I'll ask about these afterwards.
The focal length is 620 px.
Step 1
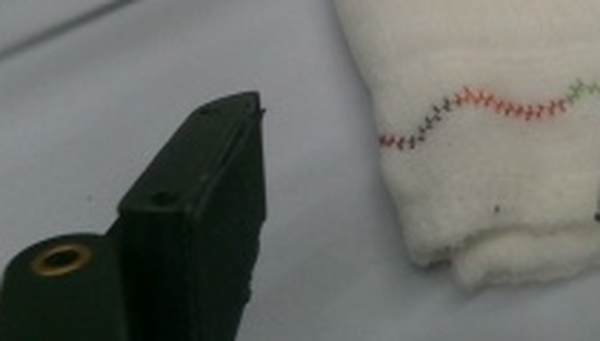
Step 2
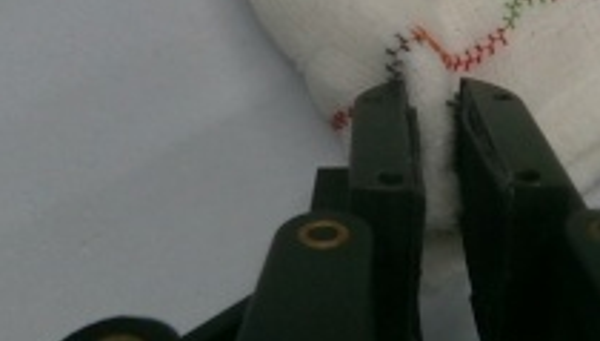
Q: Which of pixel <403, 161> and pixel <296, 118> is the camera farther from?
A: Pixel <296, 118>.
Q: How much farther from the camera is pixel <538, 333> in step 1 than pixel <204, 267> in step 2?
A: 2.2 cm.
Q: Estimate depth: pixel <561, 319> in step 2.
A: About 6.8 cm.
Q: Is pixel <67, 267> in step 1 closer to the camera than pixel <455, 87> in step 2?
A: Yes.
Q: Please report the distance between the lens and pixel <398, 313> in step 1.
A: About 13.4 cm.
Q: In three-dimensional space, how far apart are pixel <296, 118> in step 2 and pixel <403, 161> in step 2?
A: About 4.6 cm.
